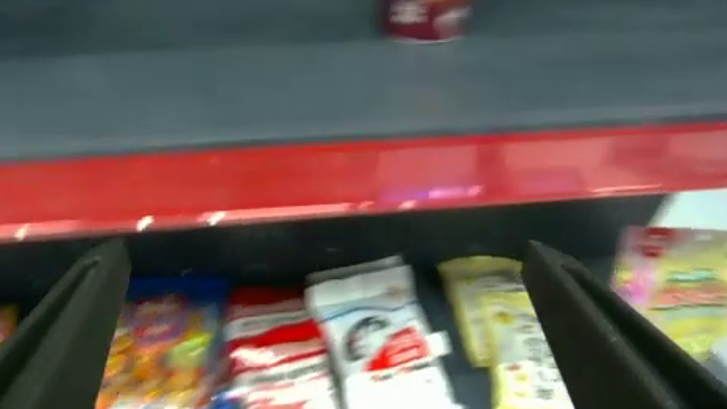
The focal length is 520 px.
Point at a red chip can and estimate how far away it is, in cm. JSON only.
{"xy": [436, 16], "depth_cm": 37.2}
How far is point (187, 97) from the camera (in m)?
0.326
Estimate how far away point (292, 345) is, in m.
0.635
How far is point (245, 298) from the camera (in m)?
0.731
